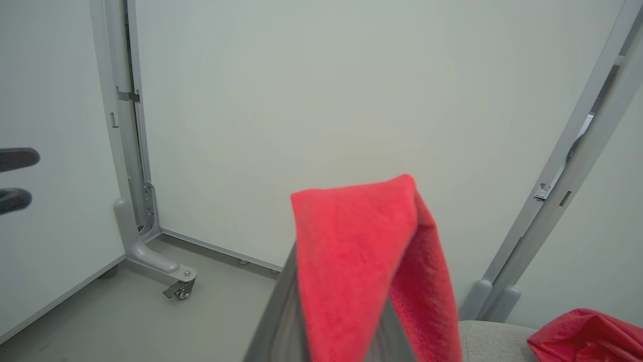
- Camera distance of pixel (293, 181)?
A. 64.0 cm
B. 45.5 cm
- A. 64.0 cm
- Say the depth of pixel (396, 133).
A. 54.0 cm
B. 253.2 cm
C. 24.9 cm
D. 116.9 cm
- A. 54.0 cm
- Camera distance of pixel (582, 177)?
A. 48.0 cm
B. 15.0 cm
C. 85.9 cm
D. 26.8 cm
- A. 48.0 cm
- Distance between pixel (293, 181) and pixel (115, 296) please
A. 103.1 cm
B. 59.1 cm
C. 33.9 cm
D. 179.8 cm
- B. 59.1 cm
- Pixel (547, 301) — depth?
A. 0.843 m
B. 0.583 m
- B. 0.583 m
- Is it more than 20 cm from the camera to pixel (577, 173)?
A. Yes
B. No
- A. Yes
